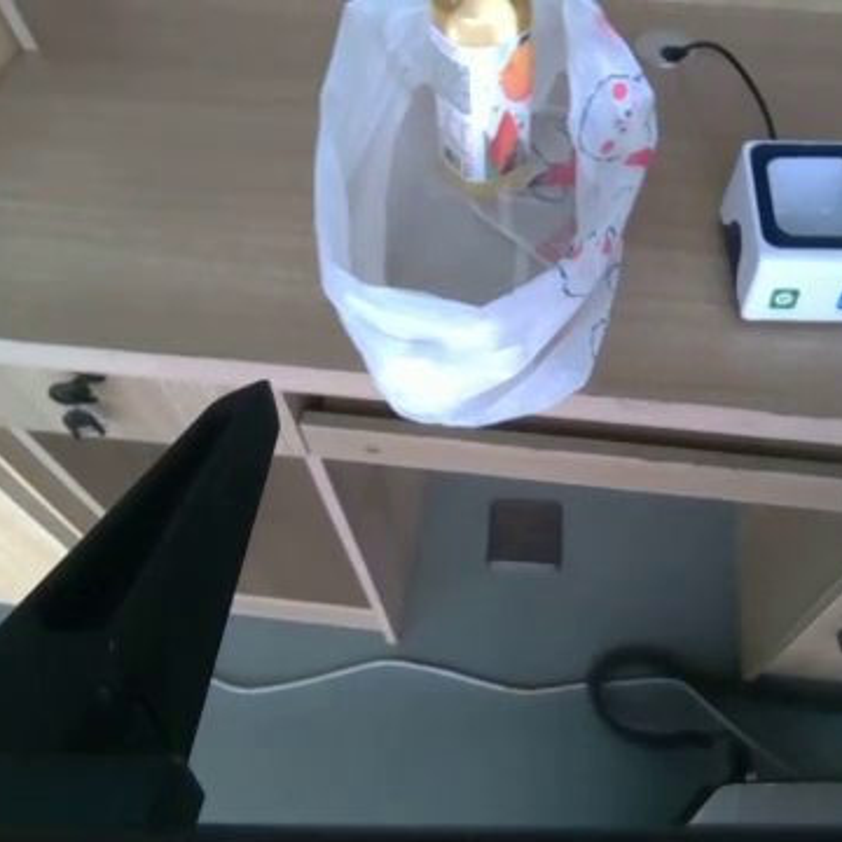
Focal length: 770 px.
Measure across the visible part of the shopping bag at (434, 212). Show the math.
True span ≈ 18.5 cm
Opposite edges: (316, 212), (630, 212)
Span in the image = 630 - 316 = 314 px
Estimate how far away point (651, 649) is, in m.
1.11
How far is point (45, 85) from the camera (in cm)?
65.7
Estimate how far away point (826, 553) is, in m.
0.79
